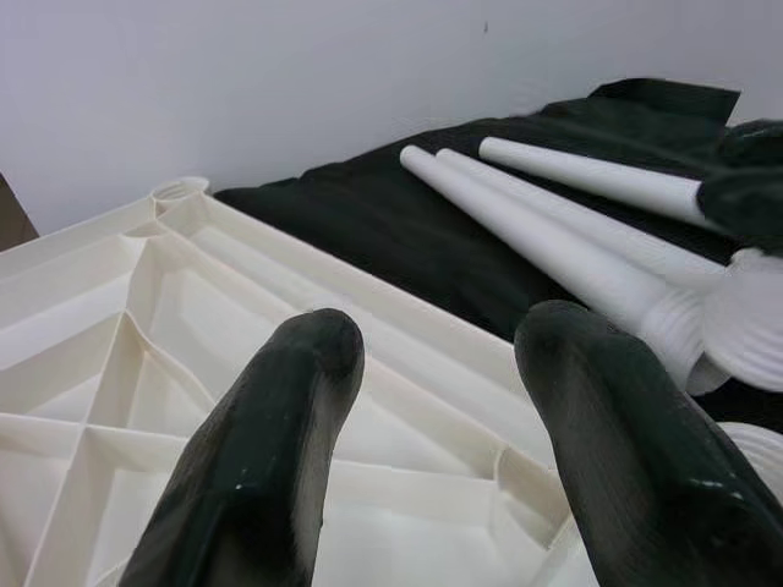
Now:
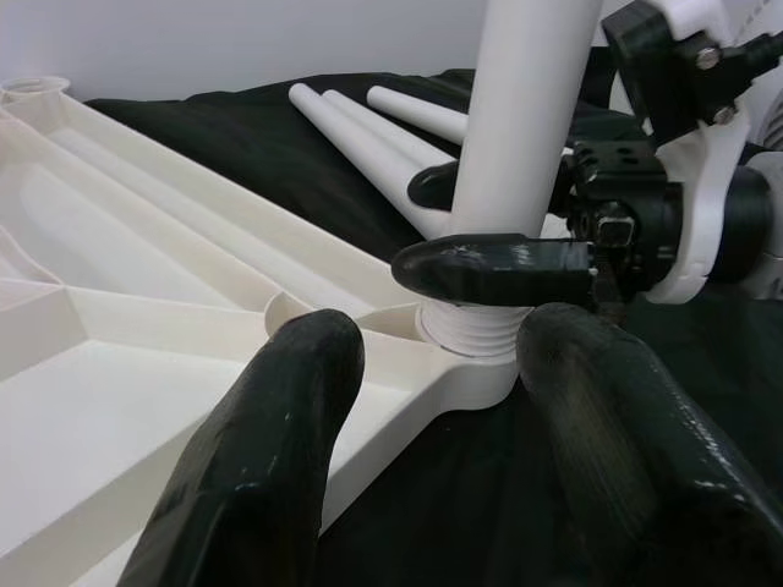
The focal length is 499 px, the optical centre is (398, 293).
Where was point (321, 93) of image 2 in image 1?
[434, 153]
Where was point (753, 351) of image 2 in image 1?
out of view
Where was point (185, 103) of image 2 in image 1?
[303, 182]
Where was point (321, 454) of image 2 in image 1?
on the gripper
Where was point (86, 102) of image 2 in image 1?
[212, 195]
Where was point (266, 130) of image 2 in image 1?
[392, 205]
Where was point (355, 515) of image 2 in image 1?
out of view
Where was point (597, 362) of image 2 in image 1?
on the gripper
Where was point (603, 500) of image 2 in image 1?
on the gripper
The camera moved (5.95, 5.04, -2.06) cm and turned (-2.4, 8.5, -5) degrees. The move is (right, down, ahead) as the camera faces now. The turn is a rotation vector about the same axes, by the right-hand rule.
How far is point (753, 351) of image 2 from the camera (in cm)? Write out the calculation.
Match in image 1: out of view, so can't triangulate
Depth by eye ≈ 26.4 cm
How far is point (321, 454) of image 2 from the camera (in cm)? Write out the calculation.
Match in image 1: it moves with the camera, so can't triangulate
Depth by eye ≈ 6.9 cm
